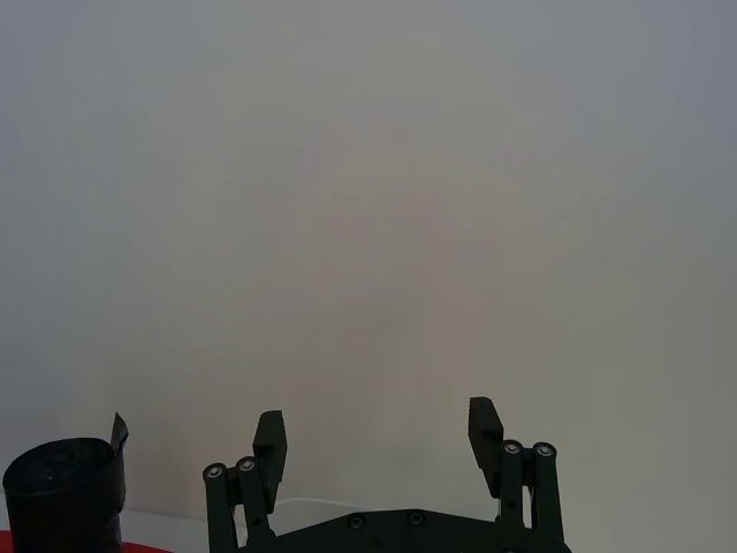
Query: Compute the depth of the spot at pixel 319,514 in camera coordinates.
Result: approximately 27.1 centimetres
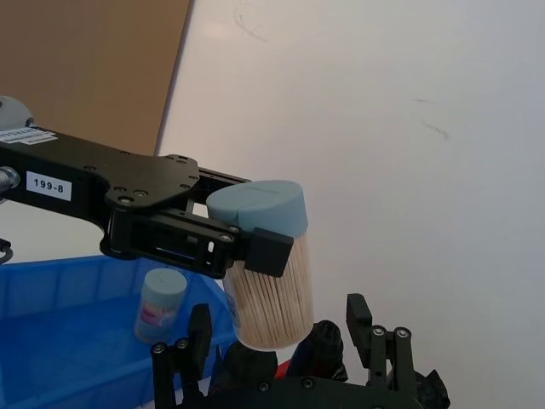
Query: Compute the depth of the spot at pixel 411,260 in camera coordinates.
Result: approximately 37.9 centimetres
